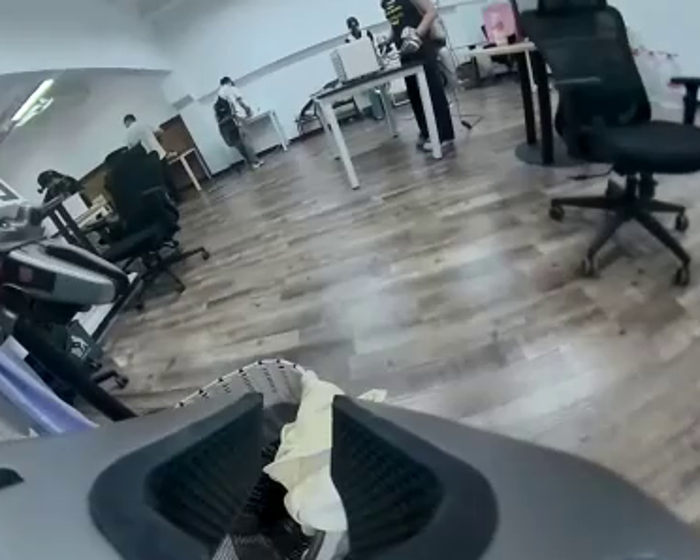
Query: Distance from camera: which is greater, pixel (87,337) or pixel (307,34)?
Options: pixel (87,337) | pixel (307,34)
Result: pixel (307,34)
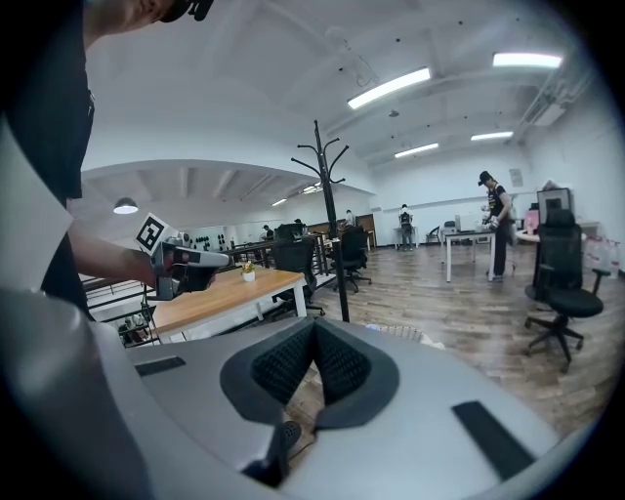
Query: Distance from camera: which is greater, pixel (221,278) or pixel (333,288)?
Options: pixel (221,278) | pixel (333,288)
Result: pixel (333,288)
